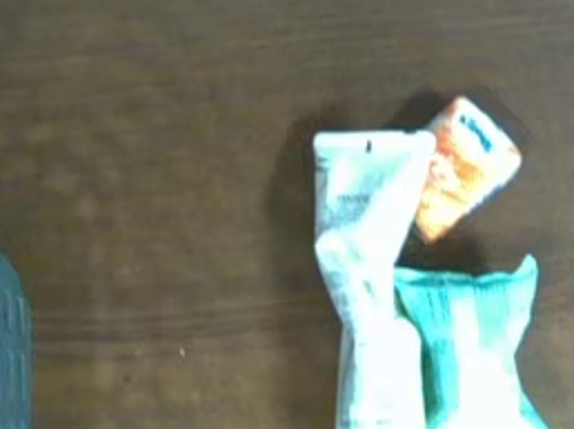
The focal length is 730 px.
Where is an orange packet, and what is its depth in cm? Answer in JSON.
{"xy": [477, 161], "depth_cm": 41.9}
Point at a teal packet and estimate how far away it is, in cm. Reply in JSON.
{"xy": [470, 312], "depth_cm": 38.4}
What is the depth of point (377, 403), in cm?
37.3
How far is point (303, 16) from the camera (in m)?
0.478
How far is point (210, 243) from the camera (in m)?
0.450
